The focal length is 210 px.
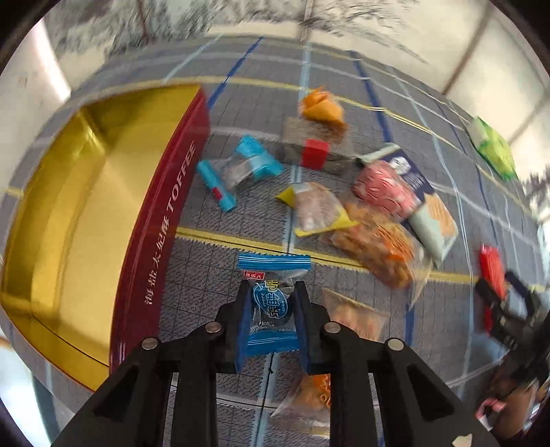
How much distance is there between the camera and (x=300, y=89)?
228mm

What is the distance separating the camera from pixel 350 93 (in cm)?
24.0

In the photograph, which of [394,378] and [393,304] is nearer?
[394,378]

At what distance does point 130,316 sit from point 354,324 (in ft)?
0.419

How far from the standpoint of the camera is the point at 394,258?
13.0cm

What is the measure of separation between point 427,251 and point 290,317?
5.40 inches

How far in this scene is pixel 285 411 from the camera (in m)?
0.105

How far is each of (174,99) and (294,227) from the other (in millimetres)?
167

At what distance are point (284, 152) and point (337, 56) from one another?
350 mm

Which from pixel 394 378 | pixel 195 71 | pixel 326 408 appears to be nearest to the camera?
pixel 394 378

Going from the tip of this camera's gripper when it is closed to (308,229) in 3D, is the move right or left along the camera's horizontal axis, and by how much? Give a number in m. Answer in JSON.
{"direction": "right", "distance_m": 0.021}

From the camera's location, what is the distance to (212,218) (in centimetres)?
15.1

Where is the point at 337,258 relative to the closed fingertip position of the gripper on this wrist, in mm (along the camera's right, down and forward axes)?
(46, -17, 18)

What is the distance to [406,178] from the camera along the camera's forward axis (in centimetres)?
16.6

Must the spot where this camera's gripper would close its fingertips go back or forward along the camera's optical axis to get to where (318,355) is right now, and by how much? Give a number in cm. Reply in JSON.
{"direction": "back", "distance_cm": 6.7}

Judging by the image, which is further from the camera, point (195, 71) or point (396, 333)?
point (195, 71)

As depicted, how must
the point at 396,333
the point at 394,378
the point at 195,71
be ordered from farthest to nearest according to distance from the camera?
the point at 195,71 > the point at 396,333 > the point at 394,378

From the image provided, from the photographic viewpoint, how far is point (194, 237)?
0.144 metres

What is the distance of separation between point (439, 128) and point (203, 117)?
373 millimetres

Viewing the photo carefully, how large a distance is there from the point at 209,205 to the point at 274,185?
5.4 cm

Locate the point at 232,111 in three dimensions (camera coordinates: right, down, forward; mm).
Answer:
(-44, -132, 198)

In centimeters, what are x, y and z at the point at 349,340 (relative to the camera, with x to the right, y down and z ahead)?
(2.7, 3.8, 6.5)

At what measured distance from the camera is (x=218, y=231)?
14.8cm

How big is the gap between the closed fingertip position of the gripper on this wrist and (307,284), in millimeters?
25

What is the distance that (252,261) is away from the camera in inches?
4.35

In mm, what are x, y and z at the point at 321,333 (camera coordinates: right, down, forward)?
(18, 37, 71)

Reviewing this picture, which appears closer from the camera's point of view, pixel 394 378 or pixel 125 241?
pixel 394 378
